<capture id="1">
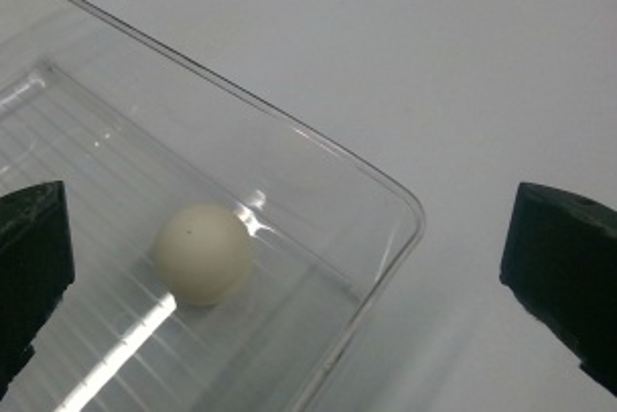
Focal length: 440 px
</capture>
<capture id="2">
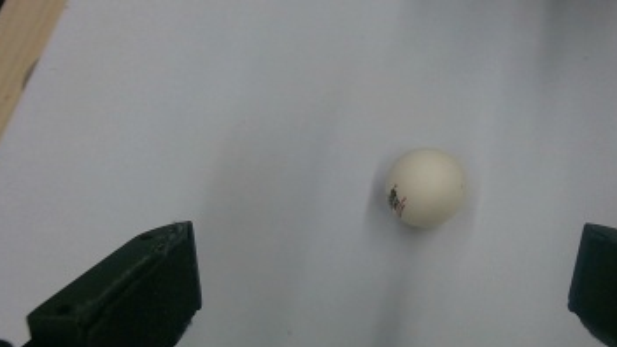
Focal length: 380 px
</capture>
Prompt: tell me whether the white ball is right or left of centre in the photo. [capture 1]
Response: Left

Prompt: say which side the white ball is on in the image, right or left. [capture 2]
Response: Right

